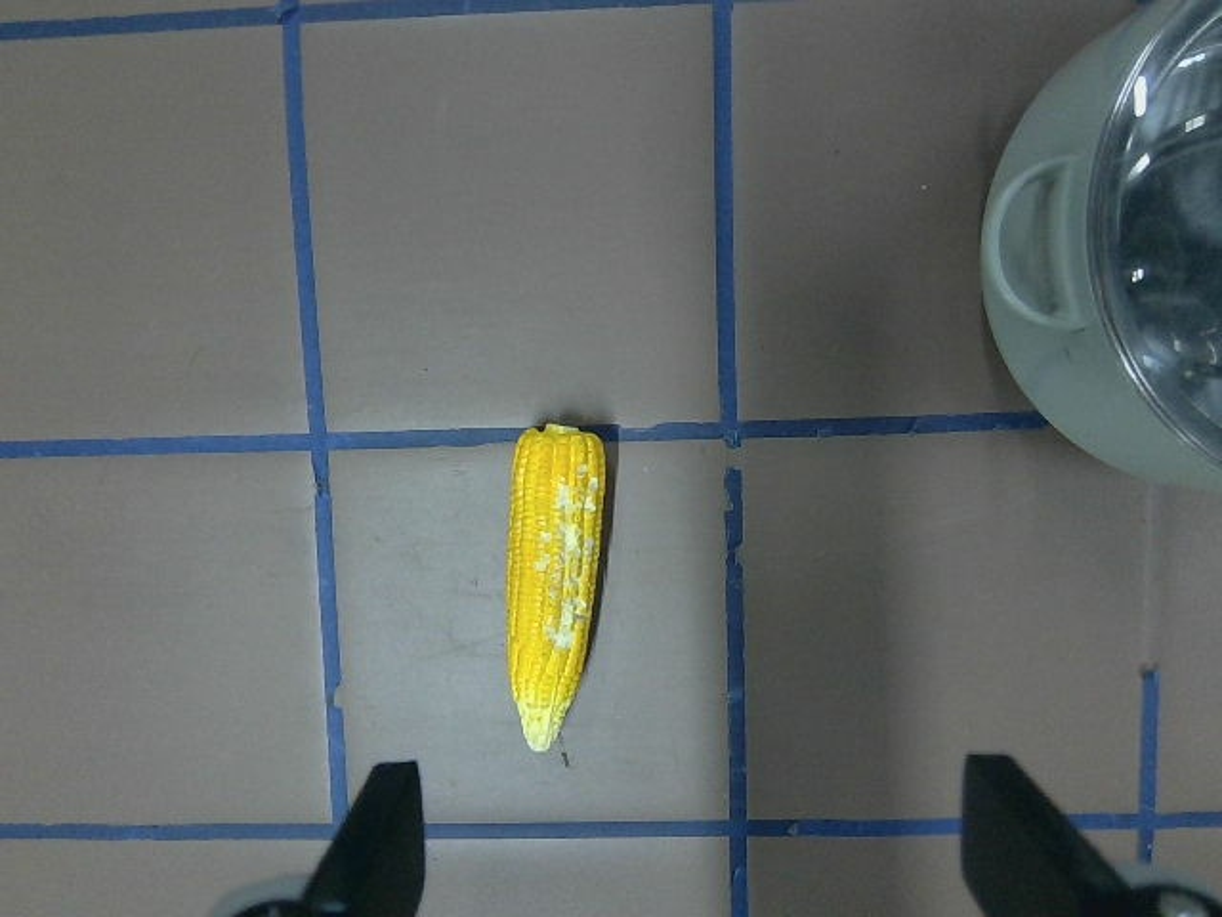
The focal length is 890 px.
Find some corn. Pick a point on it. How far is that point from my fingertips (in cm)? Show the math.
Where the fingertips would meet: pixel (684, 779), depth ≈ 16.0 cm
Corn: pixel (552, 574), depth ≈ 46.7 cm
Forward = object depth - fingertip depth = 46.7 - 16.0 = 30.7 cm
Right of the fingertips ≈ -4.6 cm
Down from the fingertips ≈ 0.2 cm
Distance = √(forward² + right² + down²) = √(30.7² + (-4.6)² + 0.2²) = 31.0 cm
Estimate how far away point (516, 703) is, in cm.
52.4
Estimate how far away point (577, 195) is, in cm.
49.4
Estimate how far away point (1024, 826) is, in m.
0.122
